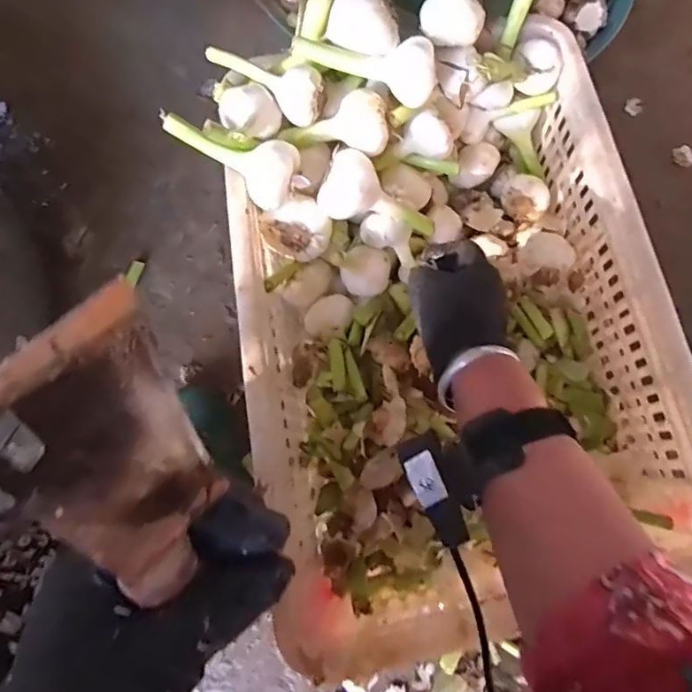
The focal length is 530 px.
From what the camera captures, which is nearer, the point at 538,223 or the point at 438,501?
the point at 438,501

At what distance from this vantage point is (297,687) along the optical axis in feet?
2.226

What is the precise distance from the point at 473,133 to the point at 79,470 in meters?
0.513

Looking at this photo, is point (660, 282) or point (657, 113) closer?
point (660, 282)

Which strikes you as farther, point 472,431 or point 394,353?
point 394,353

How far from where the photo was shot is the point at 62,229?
790mm

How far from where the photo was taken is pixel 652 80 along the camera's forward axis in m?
0.768

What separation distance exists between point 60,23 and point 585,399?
1.054 metres

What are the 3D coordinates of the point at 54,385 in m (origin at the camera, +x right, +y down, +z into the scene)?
(-0.067, 0.008, 0.136)

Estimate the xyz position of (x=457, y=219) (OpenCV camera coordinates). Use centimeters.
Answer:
(12.8, -14.4, 57.2)

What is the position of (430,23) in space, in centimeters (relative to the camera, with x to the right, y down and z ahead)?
(7.7, -29.5, 44.4)

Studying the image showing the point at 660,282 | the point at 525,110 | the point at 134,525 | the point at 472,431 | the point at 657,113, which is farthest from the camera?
the point at 657,113

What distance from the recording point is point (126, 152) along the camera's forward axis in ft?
2.712

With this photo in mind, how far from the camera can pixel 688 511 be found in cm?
44.2

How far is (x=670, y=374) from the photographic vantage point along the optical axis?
42.3 cm

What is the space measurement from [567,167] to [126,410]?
0.518m

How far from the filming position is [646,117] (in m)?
0.760

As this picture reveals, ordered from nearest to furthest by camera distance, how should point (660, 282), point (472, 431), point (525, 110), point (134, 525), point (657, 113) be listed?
point (134, 525) < point (472, 431) < point (660, 282) < point (525, 110) < point (657, 113)

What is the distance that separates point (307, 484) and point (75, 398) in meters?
0.407

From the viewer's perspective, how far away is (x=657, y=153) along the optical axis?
2.448ft

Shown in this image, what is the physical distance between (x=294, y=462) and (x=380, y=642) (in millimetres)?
167

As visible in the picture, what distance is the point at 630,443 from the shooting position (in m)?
0.523

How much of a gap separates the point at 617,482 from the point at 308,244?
1.304ft
